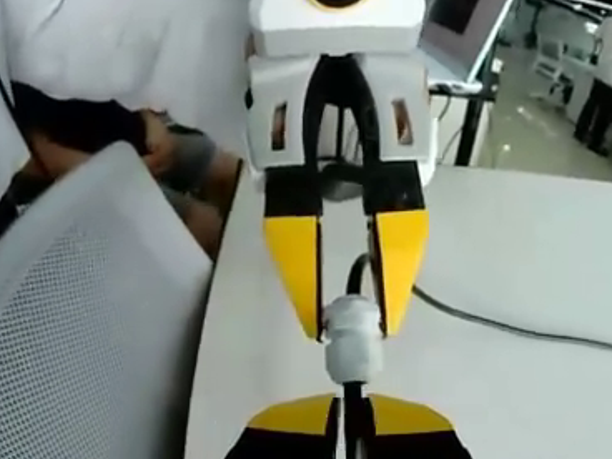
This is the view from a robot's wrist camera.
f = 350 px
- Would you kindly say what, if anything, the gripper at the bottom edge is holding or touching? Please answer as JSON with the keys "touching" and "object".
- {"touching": true, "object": "thin black cable-like piece extending from a white fitting"}
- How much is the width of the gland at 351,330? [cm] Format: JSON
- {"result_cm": 2.2}
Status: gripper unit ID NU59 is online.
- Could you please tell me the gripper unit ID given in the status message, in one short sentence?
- The gripper unit ID is NU59.
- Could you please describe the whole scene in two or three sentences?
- A white robot gripper with yellow and black fingers reaches down over a pale work surface, with another pair of yellow and black jaws at the bottom edge. A small white fitting with black ends sits between them. Part of a person in a white top is visible at the upper left, and an office-like room can be seen at the upper right.
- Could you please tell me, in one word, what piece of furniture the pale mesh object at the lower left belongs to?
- Chair
